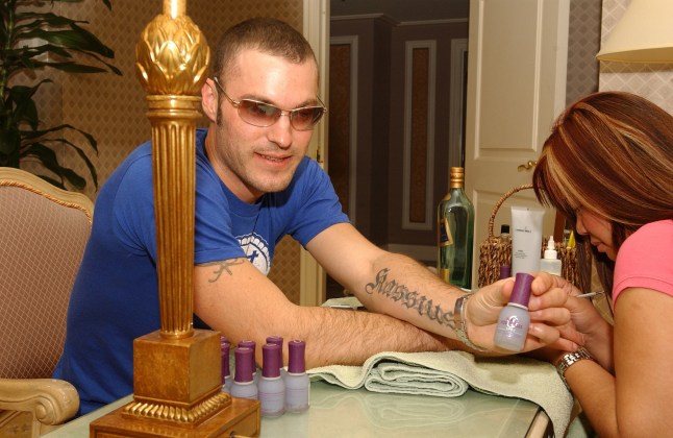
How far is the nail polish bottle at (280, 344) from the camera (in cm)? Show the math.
Opposite edges: (267, 337), (284, 372)
Actual span ≈ 5.0 cm
Span in pixels = √((284 - 267)² + (372 - 337)²) = 39 px
Focal length ≈ 700 px
Distance from the camera = focal length × actual span / span in pixels = 700 × 5.0 / 39 = 89.7 cm
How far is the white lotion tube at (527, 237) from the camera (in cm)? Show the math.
Opposite edges: (528, 207), (528, 273)
Actual span ≈ 16.1 cm
Span in pixels = 273 - 207 = 66 px
Distance from the camera = focal length × actual span / span in pixels = 700 × 16.1 / 66 = 170.8 cm
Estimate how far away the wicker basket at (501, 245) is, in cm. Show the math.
Opposite edges: (503, 195), (578, 283)
Actual span ≈ 28.9 cm
Span in pixels = √((578 - 503)² + (283 - 195)²) = 116 px
Distance from the camera = focal length × actual span / span in pixels = 700 × 28.9 / 116 = 174.4 cm
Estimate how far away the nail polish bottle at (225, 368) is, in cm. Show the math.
Opposite edges: (225, 338), (226, 391)
Actual span ≈ 6.9 cm
Span in pixels = √((226 - 225)² + (391 - 338)²) = 53 px
Distance from the camera = focal length × actual span / span in pixels = 700 × 6.9 / 53 = 91.1 cm
